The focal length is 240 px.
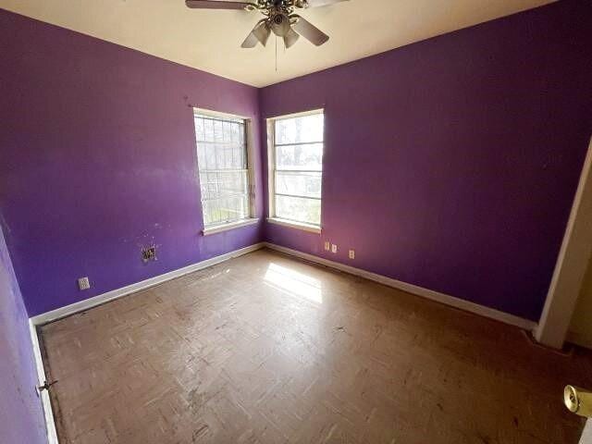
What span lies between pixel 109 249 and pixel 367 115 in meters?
3.18

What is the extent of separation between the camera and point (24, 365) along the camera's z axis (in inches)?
47.1

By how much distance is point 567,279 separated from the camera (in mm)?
1804

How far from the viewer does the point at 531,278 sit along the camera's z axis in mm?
2074

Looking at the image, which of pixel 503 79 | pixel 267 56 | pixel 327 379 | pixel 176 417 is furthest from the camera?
pixel 267 56

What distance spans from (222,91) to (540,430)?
13.9 ft

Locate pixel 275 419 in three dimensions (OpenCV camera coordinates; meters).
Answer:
(-0.12, 1.15, 1.38)

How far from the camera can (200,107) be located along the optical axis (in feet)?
9.89

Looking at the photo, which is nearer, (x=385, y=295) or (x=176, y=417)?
(x=176, y=417)

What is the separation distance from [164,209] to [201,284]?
102 cm

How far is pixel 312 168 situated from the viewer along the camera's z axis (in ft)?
11.3

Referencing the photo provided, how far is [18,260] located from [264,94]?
11.1 feet

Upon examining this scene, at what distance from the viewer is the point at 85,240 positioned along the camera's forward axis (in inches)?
92.0

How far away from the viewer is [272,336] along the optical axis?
2.05 m

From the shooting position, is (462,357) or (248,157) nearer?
(462,357)

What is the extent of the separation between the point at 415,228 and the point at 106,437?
9.55 ft

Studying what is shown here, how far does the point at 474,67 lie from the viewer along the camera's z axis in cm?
209

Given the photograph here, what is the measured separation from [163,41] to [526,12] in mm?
3103

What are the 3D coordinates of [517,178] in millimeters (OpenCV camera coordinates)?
(1893, -367, 2021)

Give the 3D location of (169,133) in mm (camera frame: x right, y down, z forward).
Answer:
(-1483, -1038, 2779)

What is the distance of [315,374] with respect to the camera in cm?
168

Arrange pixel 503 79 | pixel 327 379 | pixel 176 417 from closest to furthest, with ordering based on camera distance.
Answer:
pixel 176 417 → pixel 327 379 → pixel 503 79

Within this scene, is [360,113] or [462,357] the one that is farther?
[360,113]
